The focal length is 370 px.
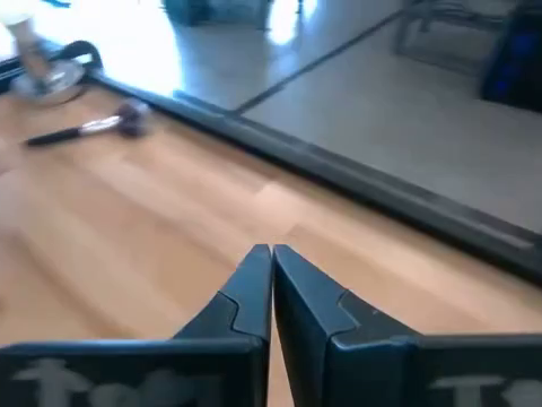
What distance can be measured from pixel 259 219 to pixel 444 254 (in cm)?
16.2

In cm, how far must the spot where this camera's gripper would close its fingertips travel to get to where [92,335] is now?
21.4

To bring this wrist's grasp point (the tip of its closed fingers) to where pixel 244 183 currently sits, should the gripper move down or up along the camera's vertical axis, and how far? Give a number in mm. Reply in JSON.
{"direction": "up", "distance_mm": 38}

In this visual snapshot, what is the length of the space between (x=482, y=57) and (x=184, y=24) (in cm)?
245.9

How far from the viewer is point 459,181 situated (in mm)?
1725

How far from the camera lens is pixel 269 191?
375mm

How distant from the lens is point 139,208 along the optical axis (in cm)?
35.4

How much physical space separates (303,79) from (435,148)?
1011mm

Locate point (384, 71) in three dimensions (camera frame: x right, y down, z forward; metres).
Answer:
(0.774, -0.905, 2.574)

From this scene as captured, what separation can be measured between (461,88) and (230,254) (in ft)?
8.347

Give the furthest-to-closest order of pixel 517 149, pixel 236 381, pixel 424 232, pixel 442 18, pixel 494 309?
pixel 442 18 > pixel 517 149 > pixel 424 232 > pixel 494 309 > pixel 236 381

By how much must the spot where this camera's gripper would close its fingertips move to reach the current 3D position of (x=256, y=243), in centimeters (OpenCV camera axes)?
(-1.5, 1.8, 21.6)

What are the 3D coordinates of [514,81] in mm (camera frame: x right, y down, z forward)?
(1391, -697, 2193)

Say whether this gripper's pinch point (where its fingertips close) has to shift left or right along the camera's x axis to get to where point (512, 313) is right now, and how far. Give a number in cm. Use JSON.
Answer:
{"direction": "right", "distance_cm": 17.5}

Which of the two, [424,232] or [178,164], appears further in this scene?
[178,164]

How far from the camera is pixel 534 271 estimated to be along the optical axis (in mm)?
296

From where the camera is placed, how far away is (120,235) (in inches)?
12.88

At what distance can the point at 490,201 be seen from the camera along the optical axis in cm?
162.5

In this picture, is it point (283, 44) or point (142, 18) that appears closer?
point (283, 44)

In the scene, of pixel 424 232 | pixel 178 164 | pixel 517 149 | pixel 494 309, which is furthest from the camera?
pixel 517 149

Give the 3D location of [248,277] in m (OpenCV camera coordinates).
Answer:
(-0.005, 0.016, 0.081)

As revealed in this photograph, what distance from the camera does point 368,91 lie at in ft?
7.761

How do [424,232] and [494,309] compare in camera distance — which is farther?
[424,232]

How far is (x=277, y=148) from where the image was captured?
16.06 inches

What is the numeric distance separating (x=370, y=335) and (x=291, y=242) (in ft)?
0.876

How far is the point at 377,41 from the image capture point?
2.997m

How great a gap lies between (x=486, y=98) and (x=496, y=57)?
0.802 feet
